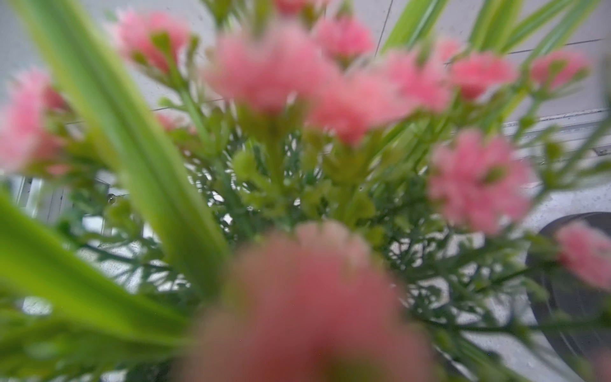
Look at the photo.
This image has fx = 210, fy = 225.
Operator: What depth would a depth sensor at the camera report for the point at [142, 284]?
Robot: approximately 64 mm
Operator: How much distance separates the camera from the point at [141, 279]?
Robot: approximately 67 mm
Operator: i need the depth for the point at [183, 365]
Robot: approximately 58 mm
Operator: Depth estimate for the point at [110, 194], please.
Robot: approximately 61 mm
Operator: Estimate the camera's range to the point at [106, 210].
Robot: approximately 62 mm
